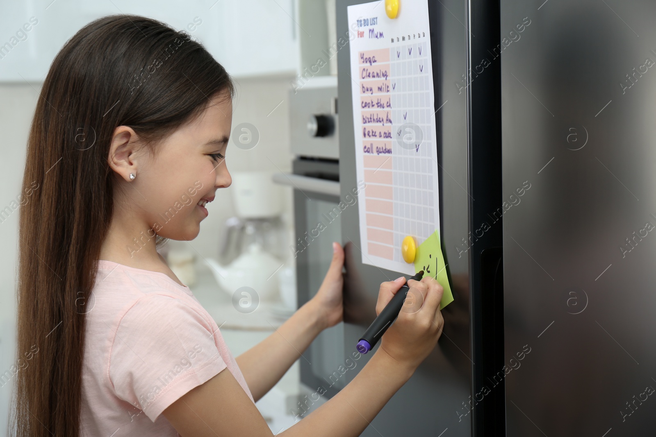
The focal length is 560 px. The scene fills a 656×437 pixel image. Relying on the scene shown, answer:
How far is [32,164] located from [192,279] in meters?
1.34

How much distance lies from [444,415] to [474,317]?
0.46 ft

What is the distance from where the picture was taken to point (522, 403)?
572 mm

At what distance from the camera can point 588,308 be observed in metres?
0.51

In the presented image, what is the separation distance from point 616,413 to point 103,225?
21.5 inches

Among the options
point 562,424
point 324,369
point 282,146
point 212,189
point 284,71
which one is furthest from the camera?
point 282,146

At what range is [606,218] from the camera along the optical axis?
488 mm

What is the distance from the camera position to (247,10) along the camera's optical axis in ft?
5.13

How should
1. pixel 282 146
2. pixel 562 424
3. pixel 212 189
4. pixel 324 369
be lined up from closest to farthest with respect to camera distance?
pixel 562 424
pixel 212 189
pixel 324 369
pixel 282 146

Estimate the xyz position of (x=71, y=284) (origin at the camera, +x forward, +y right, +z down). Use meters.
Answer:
(0.61, -0.28, 0.07)

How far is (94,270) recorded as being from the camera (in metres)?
0.61

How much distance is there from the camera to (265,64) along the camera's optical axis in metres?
1.54

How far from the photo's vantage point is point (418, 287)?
637 millimetres

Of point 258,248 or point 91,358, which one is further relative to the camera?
point 258,248

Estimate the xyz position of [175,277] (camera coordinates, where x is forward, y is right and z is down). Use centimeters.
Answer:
(69, -19, 7)

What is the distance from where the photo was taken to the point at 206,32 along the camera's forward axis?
1.54m

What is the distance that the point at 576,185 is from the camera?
1.65 feet

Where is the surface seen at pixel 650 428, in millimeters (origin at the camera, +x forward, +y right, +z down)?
(484, 279, 182)

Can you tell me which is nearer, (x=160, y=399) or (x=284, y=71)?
(x=160, y=399)

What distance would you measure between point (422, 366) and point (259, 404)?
3.09 ft

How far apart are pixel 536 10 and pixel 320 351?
0.90 m

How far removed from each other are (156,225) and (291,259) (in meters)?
1.13

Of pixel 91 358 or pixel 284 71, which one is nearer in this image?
pixel 91 358
